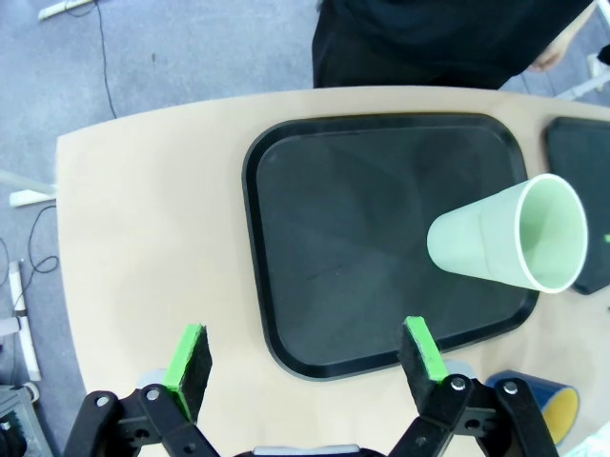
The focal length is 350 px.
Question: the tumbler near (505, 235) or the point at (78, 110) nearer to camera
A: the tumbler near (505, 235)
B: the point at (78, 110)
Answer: A

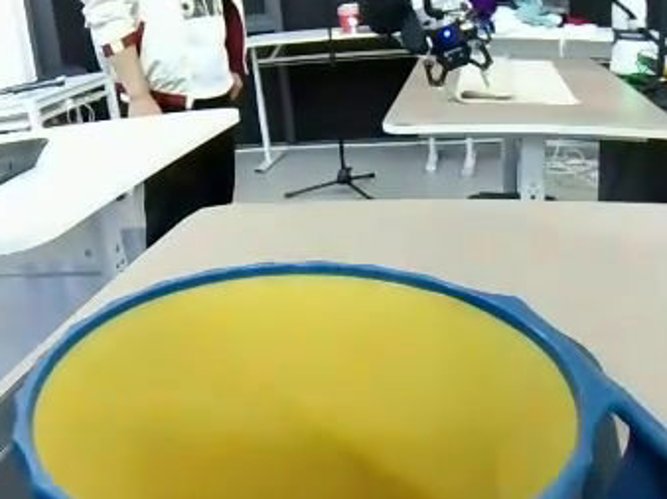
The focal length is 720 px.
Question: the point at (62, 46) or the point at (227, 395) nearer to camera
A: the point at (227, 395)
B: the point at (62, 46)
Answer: A

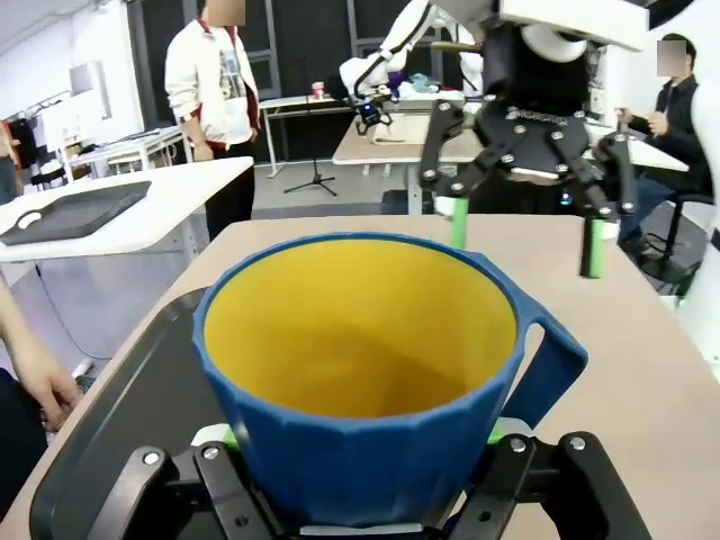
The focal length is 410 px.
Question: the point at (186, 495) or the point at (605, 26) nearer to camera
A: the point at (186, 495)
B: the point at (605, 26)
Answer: A

